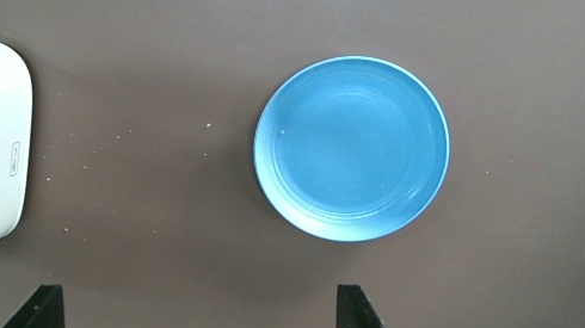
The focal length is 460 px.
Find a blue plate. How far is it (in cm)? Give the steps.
Location: (352, 143)
Edges: (254, 148), (449, 148)
Span in the image = 449 - 254 = 195 px
Real span ≈ 19.7 cm
Distance from the camera = focal length · real span / span in the image = 460 · 19.7 / 195 = 46.5 cm
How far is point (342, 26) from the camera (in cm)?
47.5
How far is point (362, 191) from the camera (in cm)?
50.1
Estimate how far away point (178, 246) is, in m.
0.54
